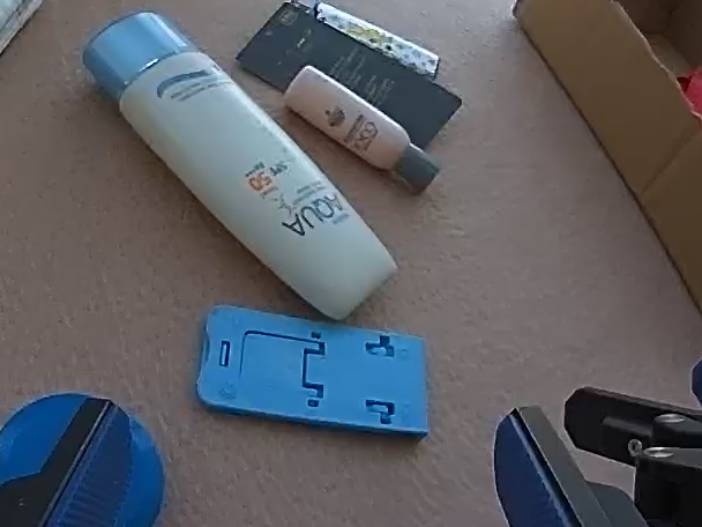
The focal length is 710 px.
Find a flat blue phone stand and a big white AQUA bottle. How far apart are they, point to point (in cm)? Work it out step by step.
Flat blue phone stand: pixel (316, 379), depth ≈ 22.8 cm
Big white AQUA bottle: pixel (236, 165), depth ≈ 24.3 cm
Gap across the image ≈ 7.6 cm
Depth gap = 24.3 - 22.8 = 1.5 cm
Straight-line distance = √(gap across the image² + depth gap²) = √(7.6² + 1.5²) = 7.7 cm
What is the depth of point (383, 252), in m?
0.253
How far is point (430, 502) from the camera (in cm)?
21.9
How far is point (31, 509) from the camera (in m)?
0.082
